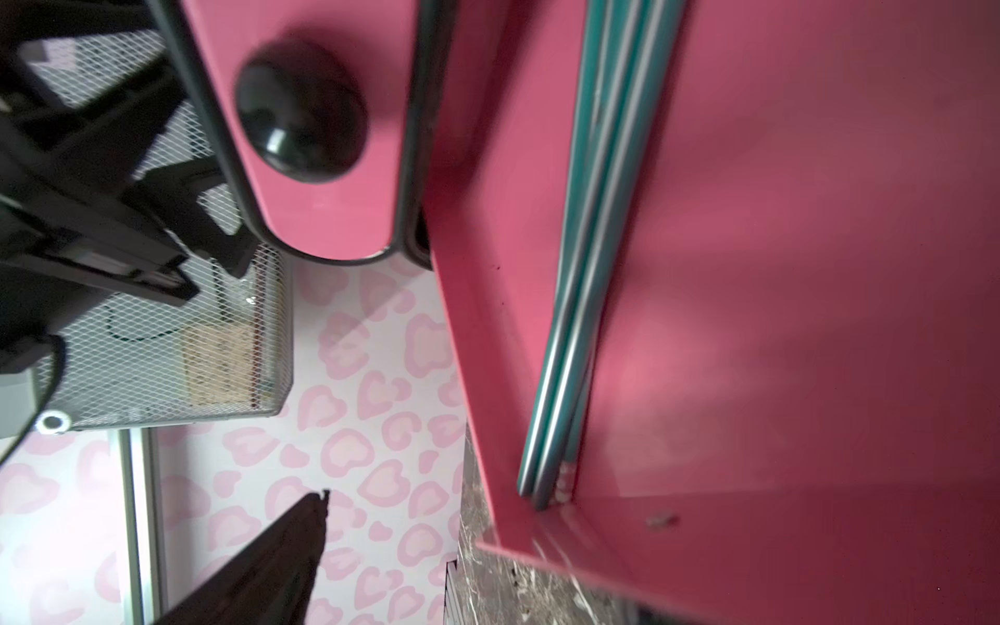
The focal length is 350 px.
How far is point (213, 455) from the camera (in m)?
0.46
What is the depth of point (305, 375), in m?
0.48
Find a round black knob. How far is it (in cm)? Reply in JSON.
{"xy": [300, 105], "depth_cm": 8.4}
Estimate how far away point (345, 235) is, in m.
0.16
